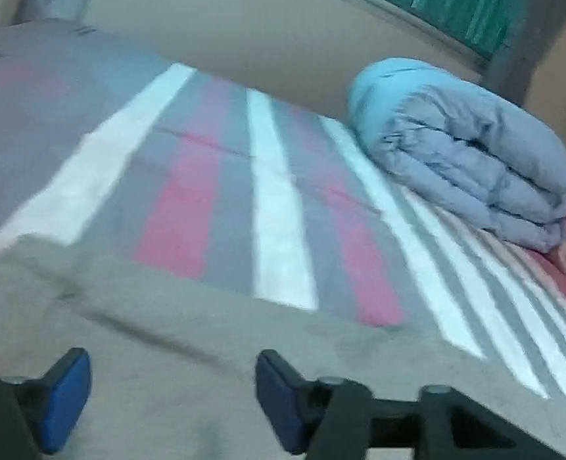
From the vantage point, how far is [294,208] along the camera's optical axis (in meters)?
0.591

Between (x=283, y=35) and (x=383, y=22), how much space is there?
386 mm

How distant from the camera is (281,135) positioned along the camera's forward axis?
91.3 centimetres

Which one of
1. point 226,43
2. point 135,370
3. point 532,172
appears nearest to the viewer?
point 135,370

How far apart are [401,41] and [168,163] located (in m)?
1.460

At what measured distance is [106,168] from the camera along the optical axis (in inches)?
18.66

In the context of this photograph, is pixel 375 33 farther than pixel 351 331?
Yes

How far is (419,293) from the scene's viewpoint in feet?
1.766

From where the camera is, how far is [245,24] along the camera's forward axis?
1613 mm

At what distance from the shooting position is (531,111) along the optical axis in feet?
6.238

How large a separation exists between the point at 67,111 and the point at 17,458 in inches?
23.06

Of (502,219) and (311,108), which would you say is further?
(311,108)

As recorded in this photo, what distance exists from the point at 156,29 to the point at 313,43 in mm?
556

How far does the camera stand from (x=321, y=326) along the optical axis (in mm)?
355

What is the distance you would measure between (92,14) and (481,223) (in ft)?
4.529

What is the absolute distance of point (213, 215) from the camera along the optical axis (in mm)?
482

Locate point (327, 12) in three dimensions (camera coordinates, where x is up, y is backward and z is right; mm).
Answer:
(772, -1646, 187)

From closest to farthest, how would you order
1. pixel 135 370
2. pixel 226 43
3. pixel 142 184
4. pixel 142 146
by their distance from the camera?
pixel 135 370 < pixel 142 184 < pixel 142 146 < pixel 226 43

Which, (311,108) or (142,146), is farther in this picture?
(311,108)

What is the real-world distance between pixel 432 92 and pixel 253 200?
0.581m

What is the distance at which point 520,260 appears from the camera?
3.026 ft

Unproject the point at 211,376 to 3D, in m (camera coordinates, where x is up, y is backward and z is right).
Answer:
(-0.080, -0.256, -0.037)

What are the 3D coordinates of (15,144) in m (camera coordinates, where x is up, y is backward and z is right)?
(0.088, -0.431, -0.262)
